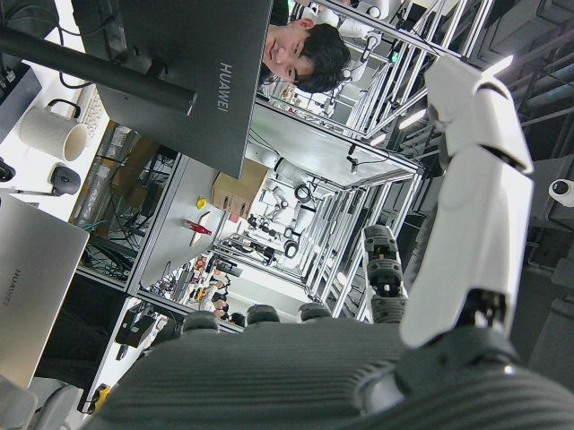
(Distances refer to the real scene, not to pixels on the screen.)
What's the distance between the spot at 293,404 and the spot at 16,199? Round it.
roughly 0.88 metres
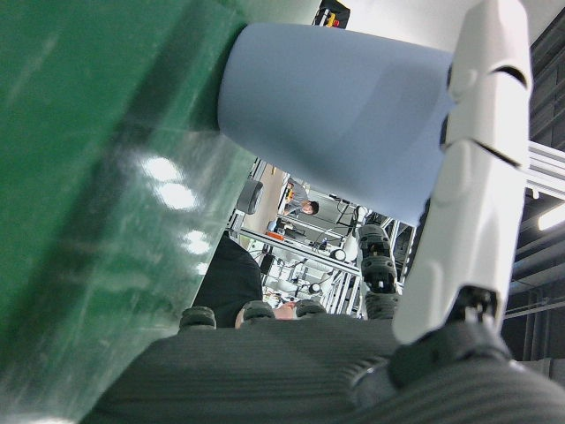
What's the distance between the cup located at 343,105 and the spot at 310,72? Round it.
roughly 0.02 metres
